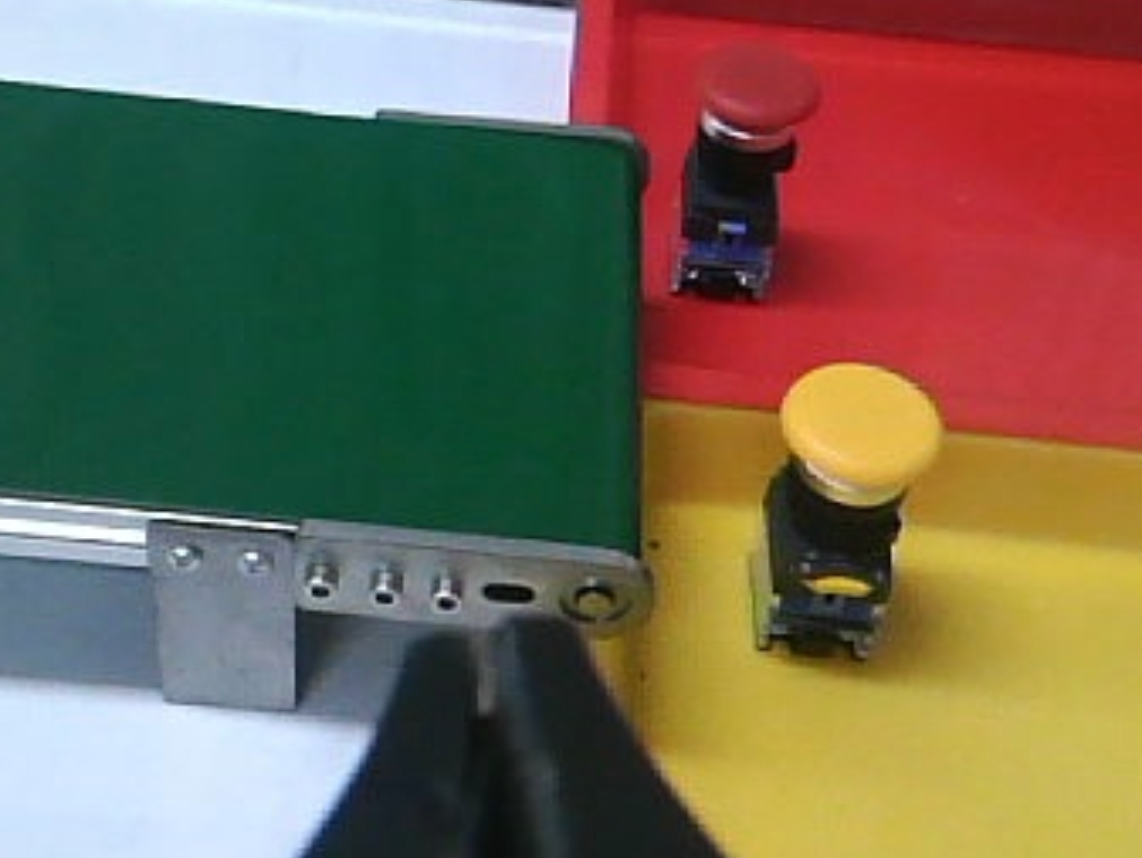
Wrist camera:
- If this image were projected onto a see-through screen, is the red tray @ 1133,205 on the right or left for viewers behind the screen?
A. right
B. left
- B
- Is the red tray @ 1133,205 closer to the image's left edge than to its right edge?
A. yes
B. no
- B
